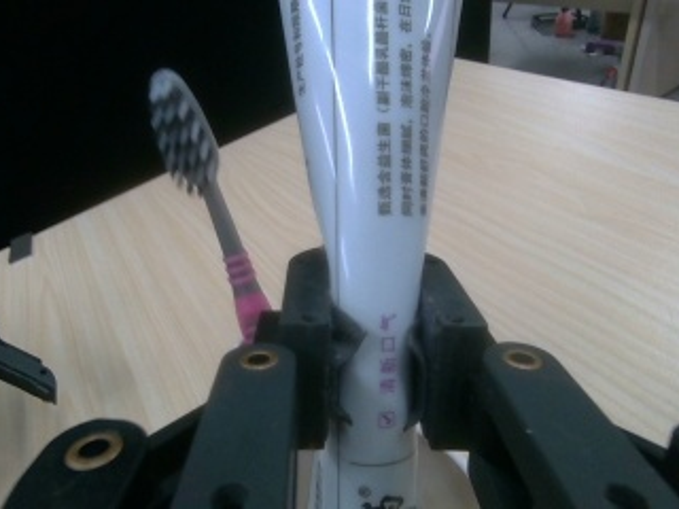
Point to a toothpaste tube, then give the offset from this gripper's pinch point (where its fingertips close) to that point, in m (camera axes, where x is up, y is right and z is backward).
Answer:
(370, 160), offset (0.021, 0.001, 0.040)

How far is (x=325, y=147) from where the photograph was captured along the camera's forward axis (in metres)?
0.074

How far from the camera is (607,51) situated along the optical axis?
86.42 inches

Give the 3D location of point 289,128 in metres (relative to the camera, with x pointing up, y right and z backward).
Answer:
(0.142, -0.056, -0.517)

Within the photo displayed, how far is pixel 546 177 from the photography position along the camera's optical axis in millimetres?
364

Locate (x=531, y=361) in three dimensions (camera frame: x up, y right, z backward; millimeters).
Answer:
(-16, 29, -71)

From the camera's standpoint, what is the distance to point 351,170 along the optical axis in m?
0.073

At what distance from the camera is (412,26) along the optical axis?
0.230ft

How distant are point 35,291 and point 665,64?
2.045 meters

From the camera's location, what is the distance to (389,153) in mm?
73

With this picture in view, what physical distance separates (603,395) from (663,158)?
0.743 ft

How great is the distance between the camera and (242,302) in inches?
5.72

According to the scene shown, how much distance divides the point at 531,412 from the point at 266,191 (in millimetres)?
385

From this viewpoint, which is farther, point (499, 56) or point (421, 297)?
point (499, 56)

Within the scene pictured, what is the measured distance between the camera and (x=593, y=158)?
371 mm

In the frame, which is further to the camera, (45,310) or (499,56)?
(499,56)

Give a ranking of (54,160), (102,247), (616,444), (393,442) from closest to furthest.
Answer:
(616,444), (393,442), (102,247), (54,160)

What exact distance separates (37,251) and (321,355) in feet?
1.462
